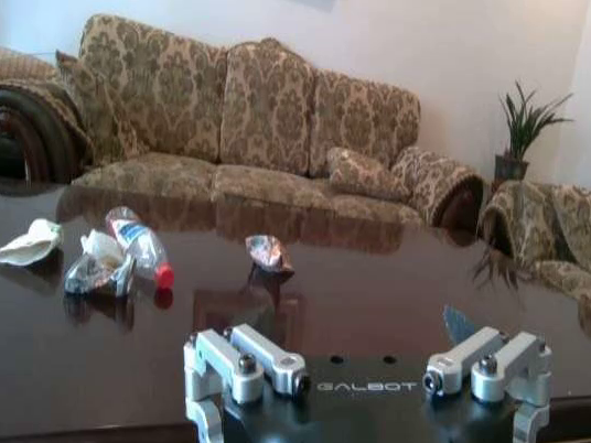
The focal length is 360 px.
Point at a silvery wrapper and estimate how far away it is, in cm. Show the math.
Location: (275, 260)
Endpoints: (249, 254), (288, 254)
Size in pixels = 288 - 249 = 39 px
Actual size ≈ 8.0 cm
Distance from the camera = focal length × actual size / size in pixels = 360 × 8.0 / 39 = 73.8 cm
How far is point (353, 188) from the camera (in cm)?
174.7
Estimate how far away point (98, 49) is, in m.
1.761
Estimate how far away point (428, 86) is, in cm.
257.2
